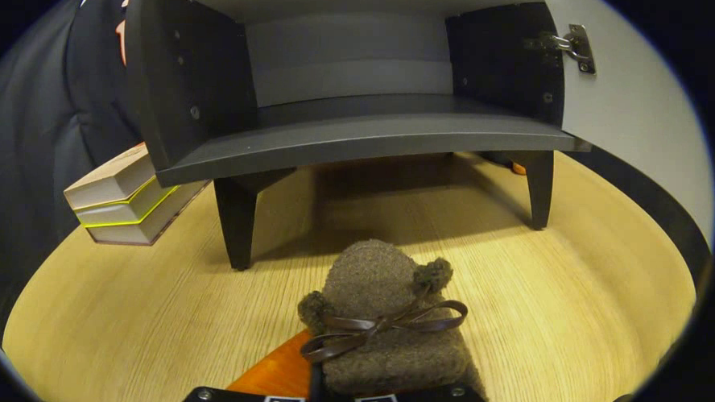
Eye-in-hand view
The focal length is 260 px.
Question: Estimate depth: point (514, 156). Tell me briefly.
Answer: Approximately 234 mm.

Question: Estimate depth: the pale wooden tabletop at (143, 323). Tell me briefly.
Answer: Approximately 157 mm.

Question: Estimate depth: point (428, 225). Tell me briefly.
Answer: Approximately 262 mm.

